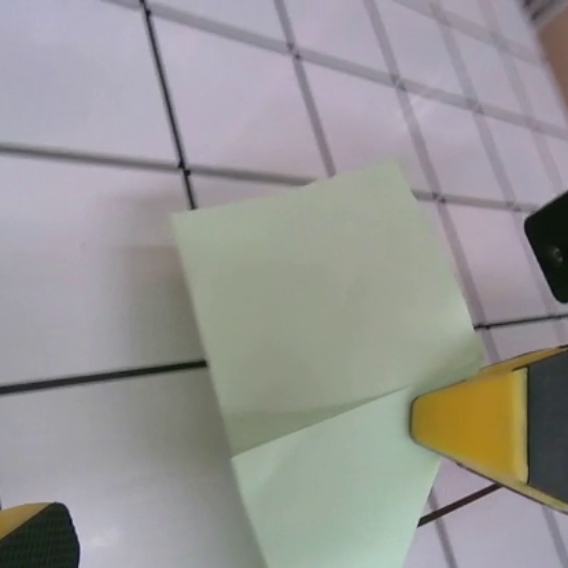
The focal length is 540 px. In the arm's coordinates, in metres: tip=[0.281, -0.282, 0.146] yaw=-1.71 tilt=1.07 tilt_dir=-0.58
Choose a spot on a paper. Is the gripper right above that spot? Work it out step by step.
Paper: at (332, 312)
Going straight down, the gripper lands at: (101, 562)
Error right in the image ≈ 0.042 m
Error up in the image ≈ 0.080 m
Image right, in the arm's axes = (cos(yaw), sin(yaw)) = (cos(-1.71), sin(-1.71)) = (-0.139, -0.990)
Image up, in the arm's axes = (-sin(yaw), cos(yaw)) = (0.990, -0.139)
Move = error right × image right + error up × image up = 0.042 × (-0.139, -0.990) + 0.080 × (0.990, -0.139) = (0.073, -0.053) m
Target = tip + move = (0.281, -0.282) + (0.073, -0.053) = (0.354, -0.335) m
Length of the move = √(0.073² + (-0.053)²) = 0.090 m
Lined up (within 0.02 m)? 0.090 ≥ 0.02, so no
